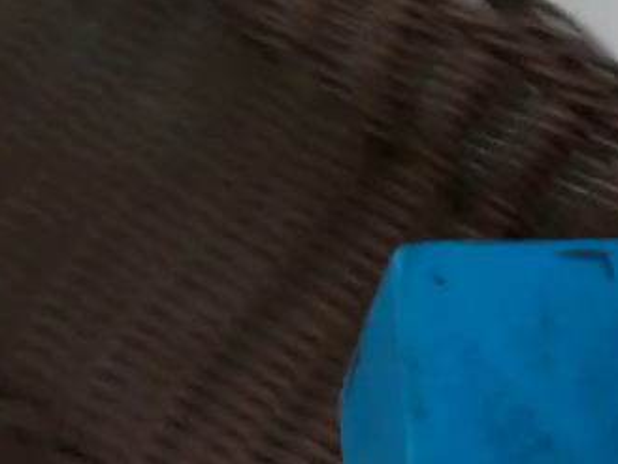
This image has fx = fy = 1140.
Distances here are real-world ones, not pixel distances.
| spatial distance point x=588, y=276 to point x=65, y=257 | 221 millimetres. |
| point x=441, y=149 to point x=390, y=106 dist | 18 millimetres. |
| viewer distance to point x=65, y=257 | 309 millimetres. |
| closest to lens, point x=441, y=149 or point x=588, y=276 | Point x=588, y=276. |
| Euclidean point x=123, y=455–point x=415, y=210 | 105 millimetres. |
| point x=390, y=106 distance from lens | 319 millimetres. |
